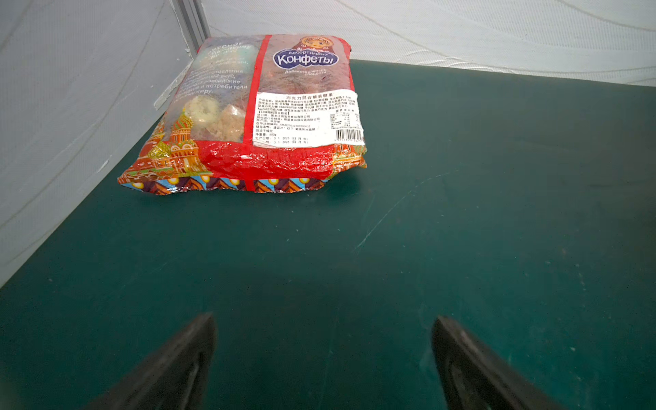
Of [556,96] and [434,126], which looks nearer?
[434,126]

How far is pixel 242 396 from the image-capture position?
137 mm

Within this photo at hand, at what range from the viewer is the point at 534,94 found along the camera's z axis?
320mm

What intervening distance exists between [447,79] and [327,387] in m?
0.384

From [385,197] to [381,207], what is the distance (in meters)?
0.011

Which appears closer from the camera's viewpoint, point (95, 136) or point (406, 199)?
point (406, 199)

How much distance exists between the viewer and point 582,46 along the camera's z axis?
32.5 centimetres

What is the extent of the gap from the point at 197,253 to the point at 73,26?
0.939 feet

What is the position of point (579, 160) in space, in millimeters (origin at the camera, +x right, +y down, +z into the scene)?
(267, -38, 240)

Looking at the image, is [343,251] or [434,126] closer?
[343,251]

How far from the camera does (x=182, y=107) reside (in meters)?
0.214

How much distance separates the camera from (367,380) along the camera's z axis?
141 millimetres

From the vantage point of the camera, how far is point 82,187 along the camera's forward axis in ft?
0.884

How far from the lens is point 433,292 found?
0.552 feet

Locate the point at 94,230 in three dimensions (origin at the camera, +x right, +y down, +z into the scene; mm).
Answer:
(-194, 25, 193)

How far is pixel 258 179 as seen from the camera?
0.202 m

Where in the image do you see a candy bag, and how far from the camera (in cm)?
[255, 106], 21.5 cm

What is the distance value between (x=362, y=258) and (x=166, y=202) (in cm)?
17.8
